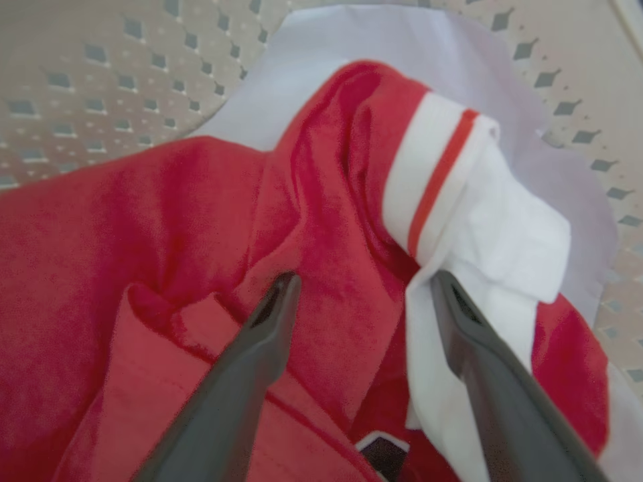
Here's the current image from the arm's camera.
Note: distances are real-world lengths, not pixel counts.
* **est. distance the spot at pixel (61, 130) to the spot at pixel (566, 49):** 17.3 cm
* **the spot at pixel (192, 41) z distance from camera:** 12.9 cm
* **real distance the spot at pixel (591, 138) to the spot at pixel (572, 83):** 2.1 cm
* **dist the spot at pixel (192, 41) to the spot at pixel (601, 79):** 14.2 cm
